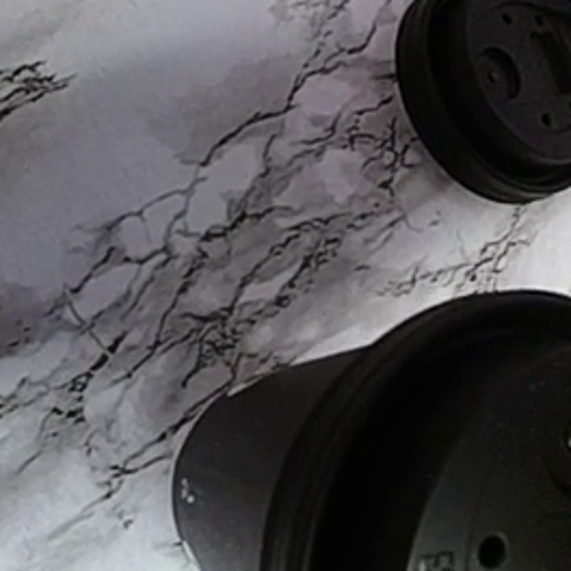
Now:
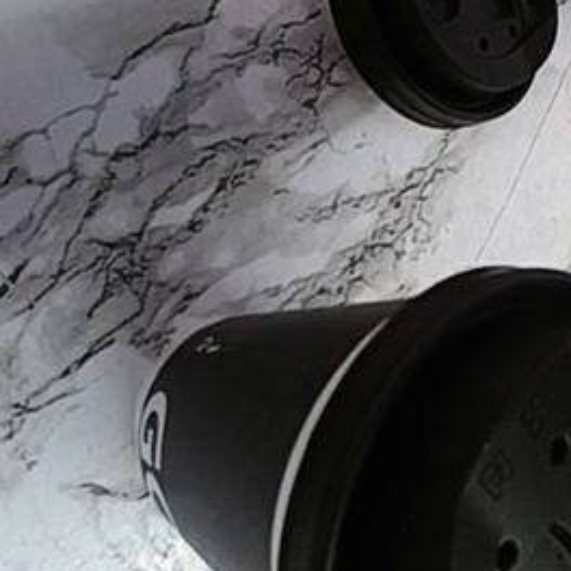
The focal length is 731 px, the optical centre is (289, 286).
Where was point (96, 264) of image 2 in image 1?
[190, 337]
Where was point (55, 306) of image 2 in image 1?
[151, 375]
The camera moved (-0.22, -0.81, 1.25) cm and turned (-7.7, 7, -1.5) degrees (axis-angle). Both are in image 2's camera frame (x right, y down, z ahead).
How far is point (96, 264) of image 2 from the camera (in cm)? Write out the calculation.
In image 1: (190, 337)
Lens distortion: small
Without the rotation = (190, 337) rotated by (7.7, -7, 1.5) degrees = (97, 235)
Disparity in y = 235 - 264 = -29 px
Pixels from centre = 235 - 286 = -51 px
Depth = (focal length · move down - pixels from centre · move ahead) / disparity = (731 · (-0.81) - (-51) · 1.25) / (-29) = (-592.11 - (-63.75)) / (-29) = -528.36 / (-29) = 18.2 cm
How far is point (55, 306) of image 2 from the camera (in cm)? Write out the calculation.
In image 1: (151, 375)
Lens distortion: too large to triangulate
Depth by eye ≈ 17.9 cm
